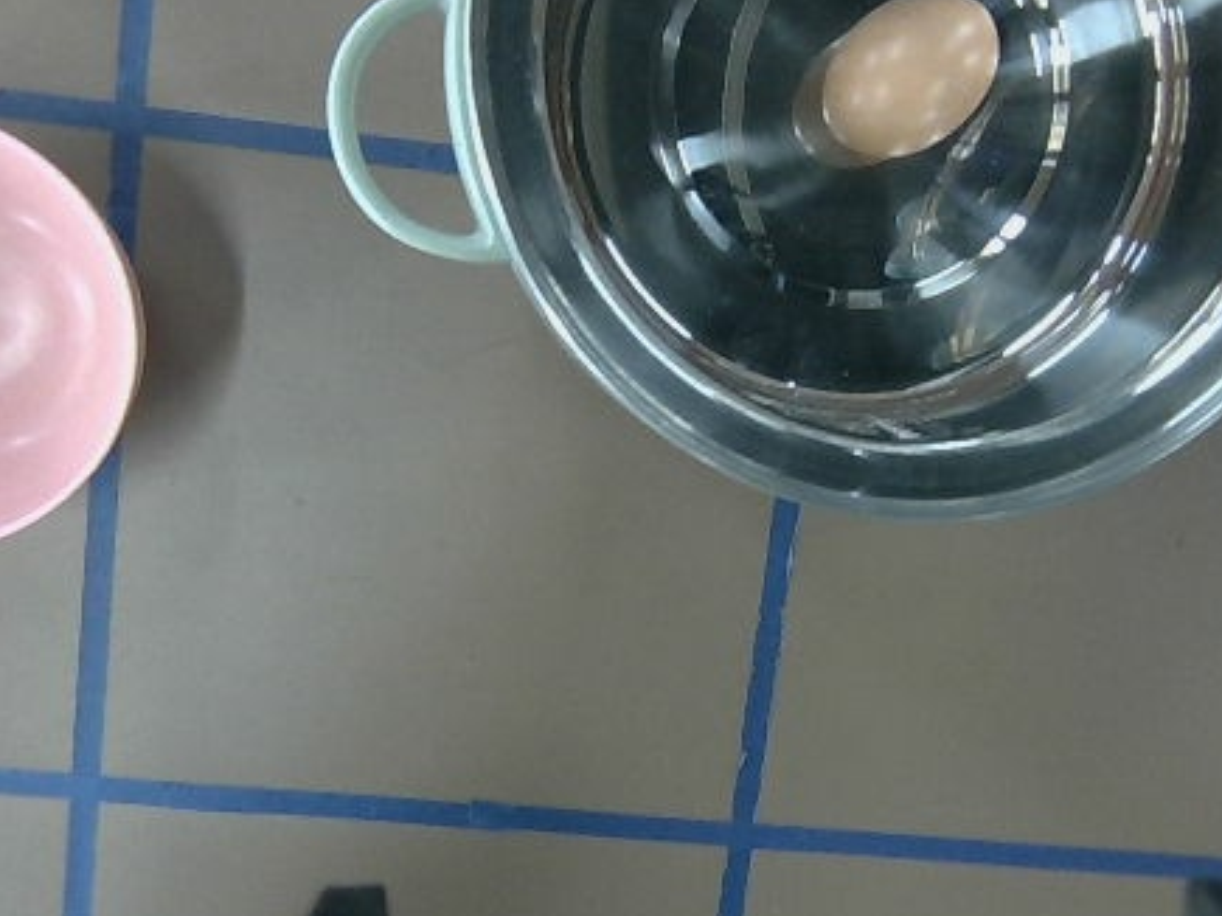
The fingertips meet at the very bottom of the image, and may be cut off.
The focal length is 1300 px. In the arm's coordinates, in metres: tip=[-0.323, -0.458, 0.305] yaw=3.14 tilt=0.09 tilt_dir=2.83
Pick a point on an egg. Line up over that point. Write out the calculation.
Egg: pixel (908, 74)
Where the gripper would land: (637, 494)
Gap right in the image ≈ 0.076 m
Gap up in the image ≈ 0.134 m
Image right, in the arm's axes = (cos(yaw), sin(yaw)) = (cos(3.14), sin(3.14)) = (-1.000, 0.002)
Image up, in the arm's axes = (-sin(yaw), cos(yaw)) = (-0.002, -1.000)
Move = gap right × image right + gap up × image up = 0.076 × (-1.000, 0.002) + 0.134 × (-0.002, -1.000) = (-0.076, -0.134) m
New position = tip + move = (-0.323, -0.458) + (-0.076, -0.134) = (-0.399, -0.592) m
Distance to move = √((-0.076)² + (-0.134)²) = 0.154 m
Lined up to begin with (within 0.02 m)? 0.154 ≥ 0.02, so no
